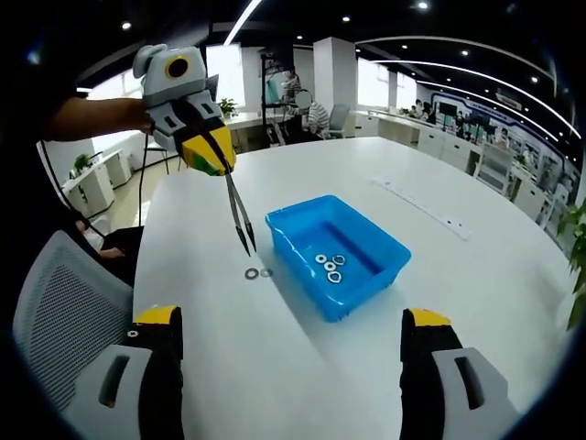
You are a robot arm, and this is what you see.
The range from the camera to the surface at (x=136, y=170) is 3.2 m.
Of the surface at (x=158, y=166) and the surface at (x=368, y=325), the camera is closer to the surface at (x=368, y=325).
Seen from the camera, the surface at (x=149, y=257) lies at a depth of 0.3 m.
The surface at (x=320, y=73) lies at roughly 3.3 m from the camera.
The z-distance from the camera to the surface at (x=448, y=145) is 1.7 m.
The surface at (x=448, y=145) and the surface at (x=227, y=213) are 2.6 m apart.
Seen from the camera, the surface at (x=227, y=213) lies at a depth of 0.4 m.
The surface at (x=158, y=166) and the surface at (x=149, y=257) sit about 4.3 m from each other.
